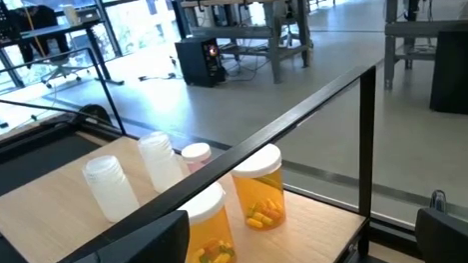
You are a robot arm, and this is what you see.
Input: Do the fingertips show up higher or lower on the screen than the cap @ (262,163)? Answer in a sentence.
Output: In the picture, the fingertips appear lower than the cap @ (262,163).
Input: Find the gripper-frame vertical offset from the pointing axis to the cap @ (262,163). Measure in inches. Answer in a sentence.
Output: For the arm to point straight at the cap @ (262,163), its up/down shift in the gripper frame is 1.1 in down.
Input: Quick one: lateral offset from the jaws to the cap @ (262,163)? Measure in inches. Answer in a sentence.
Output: The horizontal offset in the image from the tool tip to the cap @ (262,163) is 0.9 in to the left.
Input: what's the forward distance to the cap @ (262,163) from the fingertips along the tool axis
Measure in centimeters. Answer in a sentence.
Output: The approach-axis offset between the TCP and the cap @ (262,163) is 15.1 cm.
